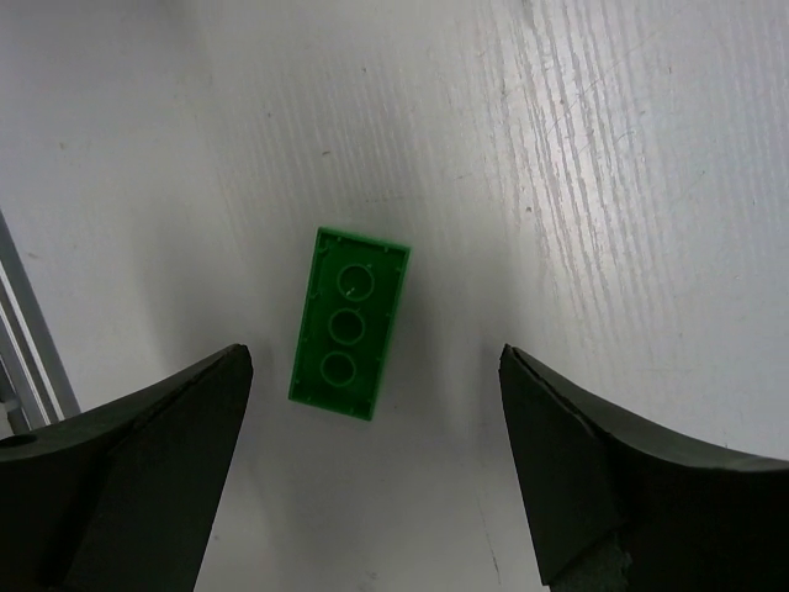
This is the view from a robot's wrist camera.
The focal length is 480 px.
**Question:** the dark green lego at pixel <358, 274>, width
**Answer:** 3.1 centimetres

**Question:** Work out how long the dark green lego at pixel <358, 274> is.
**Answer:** 6.3 centimetres

